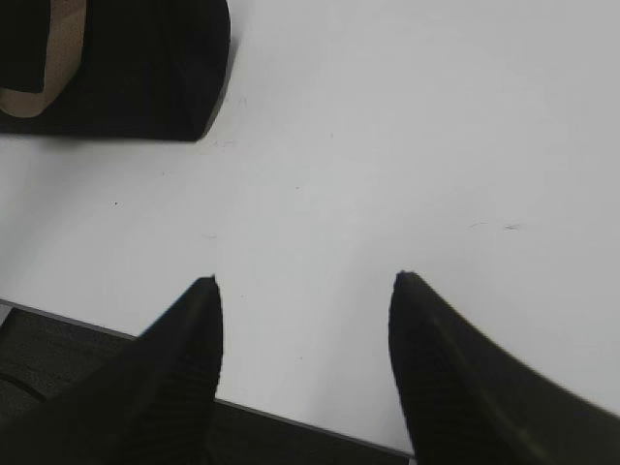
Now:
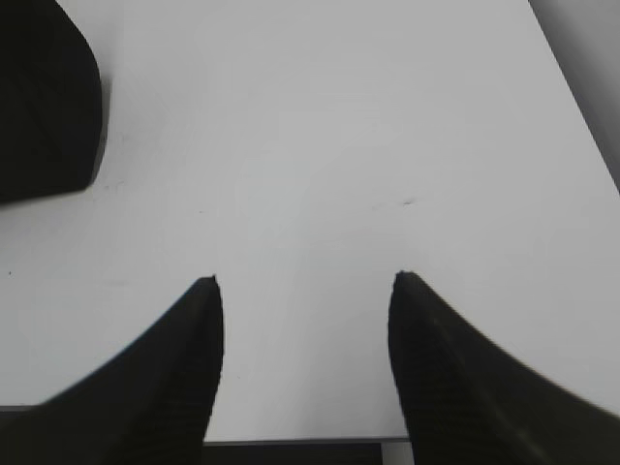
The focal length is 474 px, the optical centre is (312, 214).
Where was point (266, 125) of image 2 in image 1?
[379, 115]
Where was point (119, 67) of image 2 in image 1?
[250, 30]
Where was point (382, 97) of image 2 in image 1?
[507, 110]
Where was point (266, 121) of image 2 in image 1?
[380, 111]
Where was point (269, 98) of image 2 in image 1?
[388, 88]
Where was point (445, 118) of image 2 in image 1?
[572, 147]
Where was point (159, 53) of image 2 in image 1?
[289, 23]
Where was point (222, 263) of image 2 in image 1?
[307, 242]
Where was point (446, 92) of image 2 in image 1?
[579, 119]
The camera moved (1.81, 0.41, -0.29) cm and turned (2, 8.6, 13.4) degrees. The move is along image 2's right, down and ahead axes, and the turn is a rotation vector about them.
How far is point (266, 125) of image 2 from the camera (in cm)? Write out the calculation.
In image 1: (379, 115)
Lens distortion: small
Corrected for the turn = (379, 115) rotated by (-2, -8.6, -13.4) degrees = (285, 128)
Parallax in x = 285 - 266 = 19 px
Pixels from centre = 285 - 312 = -27 px
Depth = (focal length · move right - pixels from centre · move ahead) / parallax = (474 · 1.81 - (-27) · (-0.29)) / 19 = (857.94 - 7.83) / 19 = 850.11 / 19 = 44.7 cm
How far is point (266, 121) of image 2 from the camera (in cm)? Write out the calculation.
In image 1: (380, 111)
Lens distortion: small
Corrected for the turn = (380, 111) rotated by (-2, -8.6, -13.4) degrees = (285, 124)
Parallax in x = 285 - 266 = 19 px
Pixels from centre = 285 - 312 = -27 px
Depth = (focal length · move right - pixels from centre · move ahead) / parallax = (474 · 1.81 - (-27) · (-0.29)) / 19 = (857.94 - 7.83) / 19 = 850.11 / 19 = 44.7 cm
